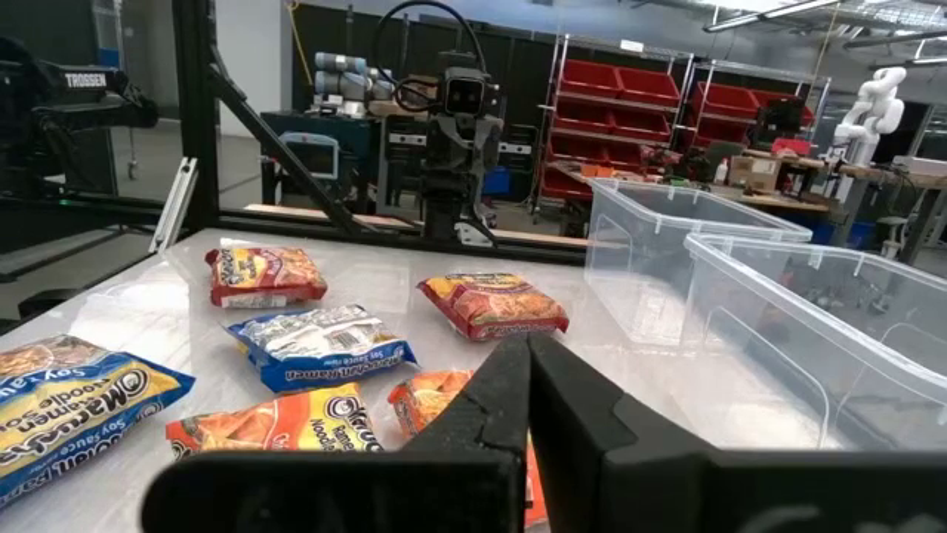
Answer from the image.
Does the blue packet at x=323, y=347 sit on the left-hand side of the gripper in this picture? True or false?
true
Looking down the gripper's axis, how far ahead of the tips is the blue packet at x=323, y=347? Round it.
24 cm
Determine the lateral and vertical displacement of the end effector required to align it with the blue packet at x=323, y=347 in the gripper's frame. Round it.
13 cm to the left, then 14 cm down
